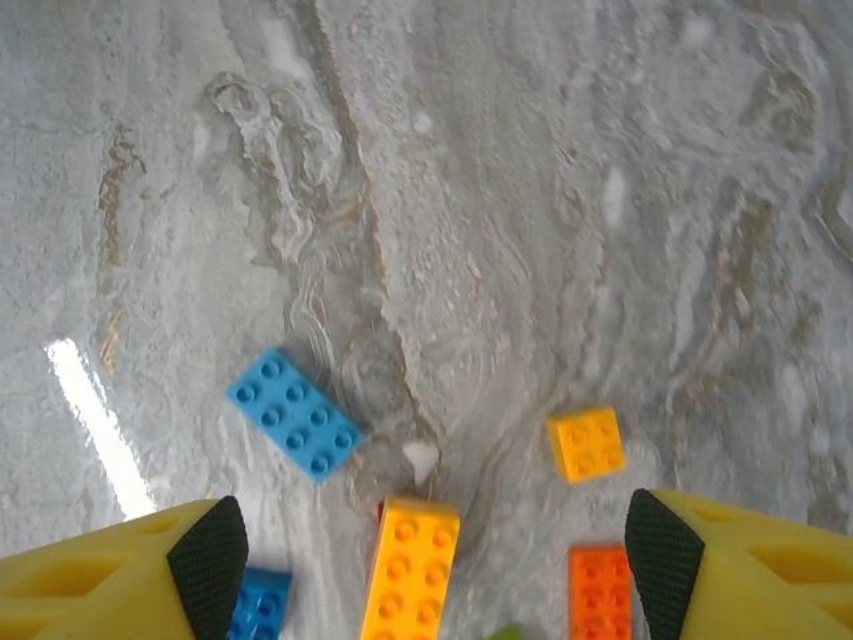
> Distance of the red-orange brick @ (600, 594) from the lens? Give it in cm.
27.3 cm
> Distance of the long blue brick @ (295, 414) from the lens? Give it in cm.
24.9 cm
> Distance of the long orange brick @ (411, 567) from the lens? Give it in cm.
21.5 cm
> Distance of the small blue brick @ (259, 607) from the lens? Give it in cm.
24.4 cm
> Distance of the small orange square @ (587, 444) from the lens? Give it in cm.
26.6 cm
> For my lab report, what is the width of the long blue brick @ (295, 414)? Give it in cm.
3.3 cm
